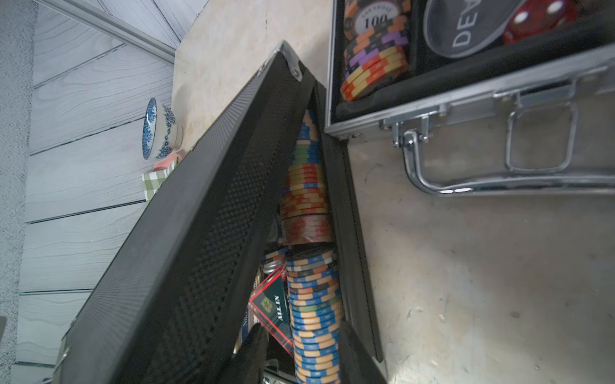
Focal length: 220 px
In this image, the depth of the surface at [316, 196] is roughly 0.146 m.
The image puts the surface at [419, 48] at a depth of 0.122 m.
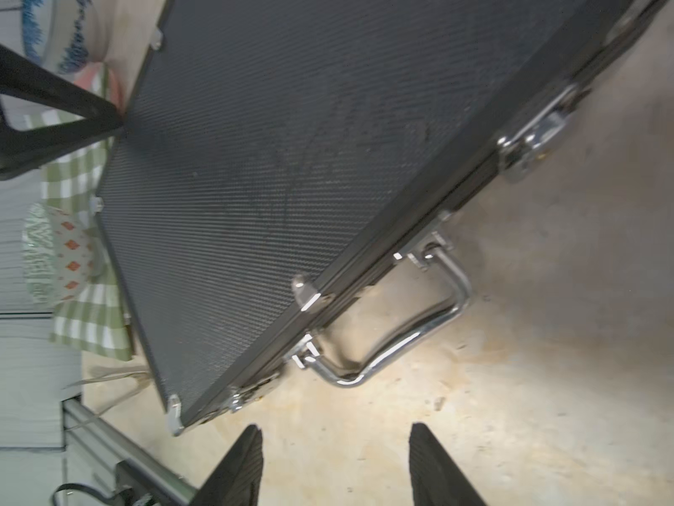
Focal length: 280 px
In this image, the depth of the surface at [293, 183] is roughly 0.131 m.
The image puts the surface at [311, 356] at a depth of 0.173 m.
